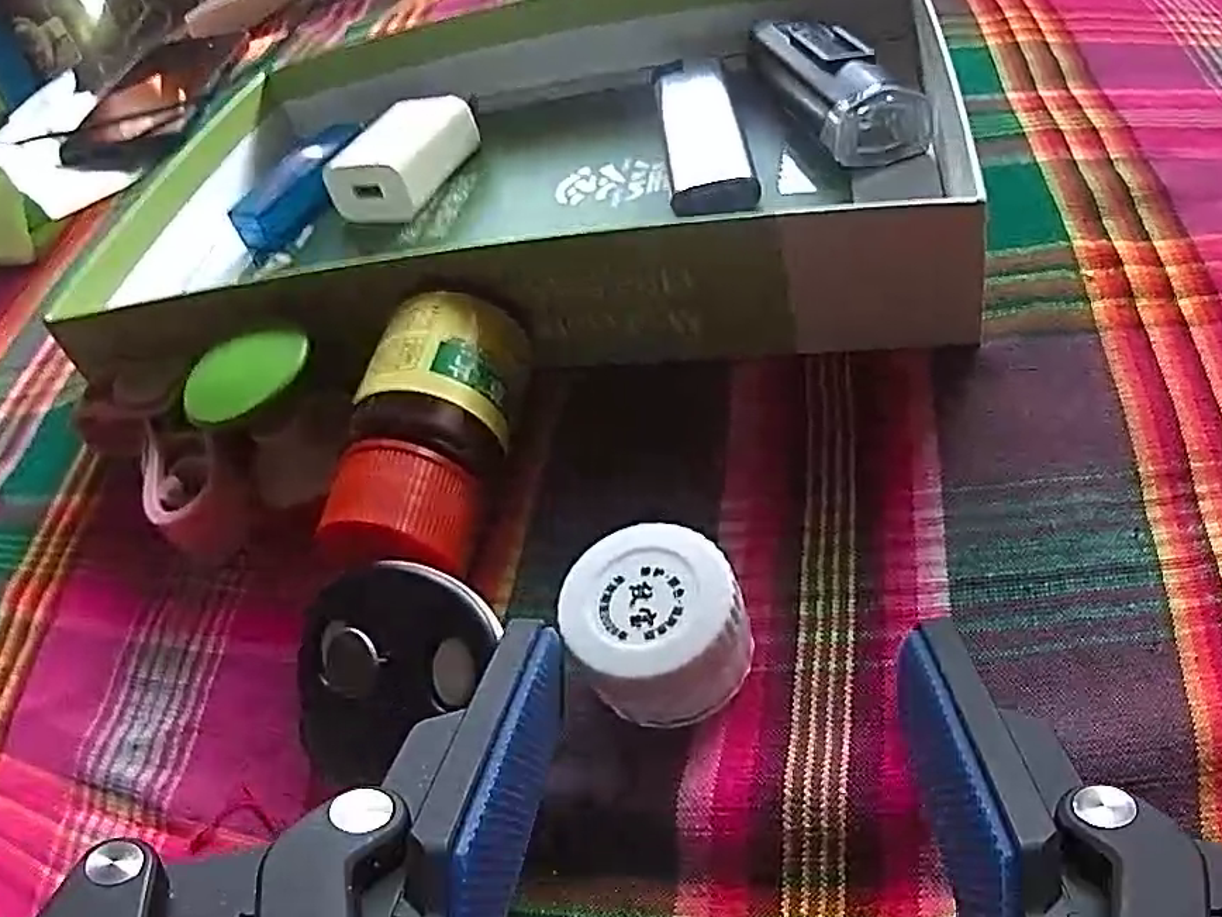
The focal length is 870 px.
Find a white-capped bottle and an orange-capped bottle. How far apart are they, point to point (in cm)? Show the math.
White-capped bottle: at (659, 614), depth ≈ 12.1 cm
Orange-capped bottle: at (424, 421), depth ≈ 14.4 cm
Gap in the image plane ≈ 5.1 cm
Depth gap = 14.4 - 12.1 = 2.3 cm
Distance = √(gap in the image plane² + depth gap²) = √(5.1² + 2.3²) = 5.6 cm
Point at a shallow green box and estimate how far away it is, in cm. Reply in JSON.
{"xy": [866, 293], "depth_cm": 16.1}
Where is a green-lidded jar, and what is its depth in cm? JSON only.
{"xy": [247, 372], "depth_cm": 16.0}
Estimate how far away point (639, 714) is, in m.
0.124
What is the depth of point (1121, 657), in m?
0.121
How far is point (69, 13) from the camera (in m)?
0.488
